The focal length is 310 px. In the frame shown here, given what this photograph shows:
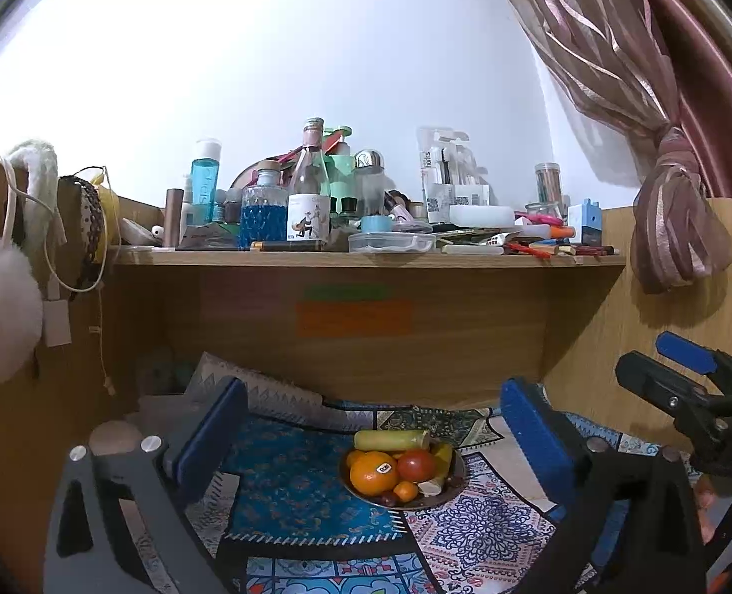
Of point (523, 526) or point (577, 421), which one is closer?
point (523, 526)

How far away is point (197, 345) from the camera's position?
1.650 ft

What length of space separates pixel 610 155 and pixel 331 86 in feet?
1.833

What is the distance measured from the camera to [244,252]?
300mm

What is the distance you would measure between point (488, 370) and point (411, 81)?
2.029 ft

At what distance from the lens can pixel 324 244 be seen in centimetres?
32.3

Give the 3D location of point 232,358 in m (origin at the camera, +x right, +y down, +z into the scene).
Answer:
(-0.245, 0.112, 0.516)

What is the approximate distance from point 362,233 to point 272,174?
5.81 inches

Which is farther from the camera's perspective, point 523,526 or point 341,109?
point 341,109

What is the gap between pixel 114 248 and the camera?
0.263 m

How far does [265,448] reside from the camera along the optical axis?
0.410 metres

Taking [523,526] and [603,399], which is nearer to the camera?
[523,526]

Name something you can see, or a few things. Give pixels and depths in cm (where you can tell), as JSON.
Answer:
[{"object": "tied curtain", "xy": [674, 229]}, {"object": "round dark bowl", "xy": [458, 473], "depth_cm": 39.4}, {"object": "small orange fruit", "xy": [405, 491], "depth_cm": 34.6}, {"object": "cluttered wooden shelf", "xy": [365, 257], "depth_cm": 31.2}, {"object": "pompom", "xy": [0, 309]}, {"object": "red tomato", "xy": [415, 464], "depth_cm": 35.3}]

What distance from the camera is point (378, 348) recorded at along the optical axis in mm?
550

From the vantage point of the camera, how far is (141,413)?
356 mm

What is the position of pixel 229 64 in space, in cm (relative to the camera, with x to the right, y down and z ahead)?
(-28.7, -47.8, 45.1)

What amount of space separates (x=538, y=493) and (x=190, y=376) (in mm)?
613

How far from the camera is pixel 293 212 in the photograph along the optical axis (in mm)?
331
